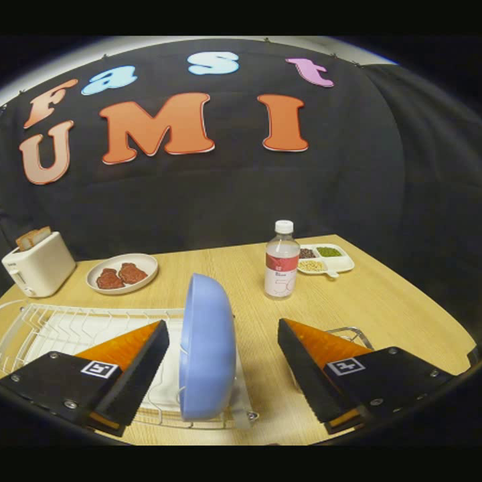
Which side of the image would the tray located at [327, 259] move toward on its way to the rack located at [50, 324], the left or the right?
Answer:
Left
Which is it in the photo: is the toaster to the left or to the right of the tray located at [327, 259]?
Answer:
Left
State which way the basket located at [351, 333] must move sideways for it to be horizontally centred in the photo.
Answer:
Left
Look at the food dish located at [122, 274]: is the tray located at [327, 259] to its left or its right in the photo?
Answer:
Right
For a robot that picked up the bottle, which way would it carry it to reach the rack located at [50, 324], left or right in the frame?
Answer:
Left
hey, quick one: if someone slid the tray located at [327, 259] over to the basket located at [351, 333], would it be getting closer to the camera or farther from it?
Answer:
Closer
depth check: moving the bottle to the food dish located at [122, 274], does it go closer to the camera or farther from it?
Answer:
Farther
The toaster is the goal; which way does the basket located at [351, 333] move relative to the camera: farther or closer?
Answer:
Farther
